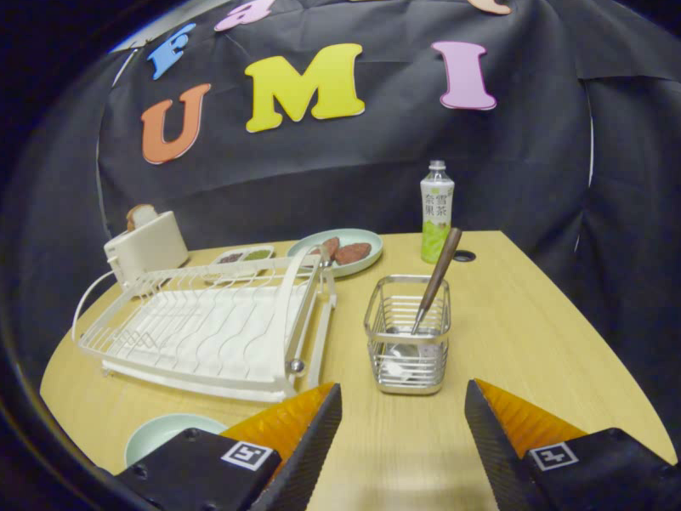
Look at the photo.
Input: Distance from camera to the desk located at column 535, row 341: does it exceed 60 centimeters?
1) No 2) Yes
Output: 1
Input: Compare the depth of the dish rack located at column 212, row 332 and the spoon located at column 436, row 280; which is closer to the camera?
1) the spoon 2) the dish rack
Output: 1
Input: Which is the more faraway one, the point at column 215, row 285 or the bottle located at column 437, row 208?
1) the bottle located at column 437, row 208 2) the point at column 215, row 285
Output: 2
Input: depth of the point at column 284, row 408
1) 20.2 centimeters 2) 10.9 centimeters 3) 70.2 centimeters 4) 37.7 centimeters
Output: 2
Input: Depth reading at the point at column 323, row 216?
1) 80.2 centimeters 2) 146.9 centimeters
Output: 1
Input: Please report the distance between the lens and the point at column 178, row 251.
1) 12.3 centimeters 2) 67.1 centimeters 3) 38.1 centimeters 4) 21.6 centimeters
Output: 2
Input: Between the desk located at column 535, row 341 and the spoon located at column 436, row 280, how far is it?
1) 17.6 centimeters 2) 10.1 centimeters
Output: 1
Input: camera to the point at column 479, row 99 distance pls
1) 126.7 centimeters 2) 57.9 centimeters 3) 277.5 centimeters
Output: 2
